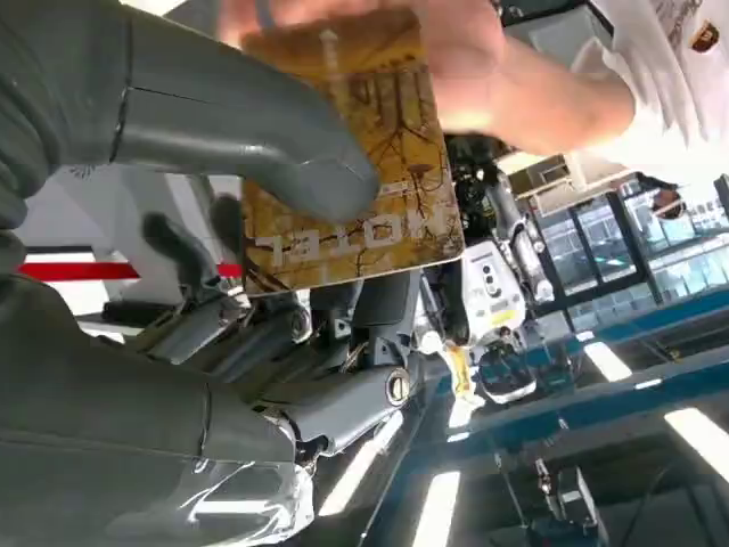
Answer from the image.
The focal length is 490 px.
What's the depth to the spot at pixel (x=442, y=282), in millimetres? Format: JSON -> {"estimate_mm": 2043}
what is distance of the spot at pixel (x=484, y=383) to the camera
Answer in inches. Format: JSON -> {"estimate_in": 84.4}
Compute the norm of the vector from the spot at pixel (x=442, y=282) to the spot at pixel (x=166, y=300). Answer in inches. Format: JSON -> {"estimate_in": 45.0}
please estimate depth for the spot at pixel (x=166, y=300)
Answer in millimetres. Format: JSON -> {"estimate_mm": 1253}
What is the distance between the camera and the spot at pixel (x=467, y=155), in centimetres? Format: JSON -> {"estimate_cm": 219.1}
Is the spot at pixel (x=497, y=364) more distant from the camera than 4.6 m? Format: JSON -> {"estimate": false}
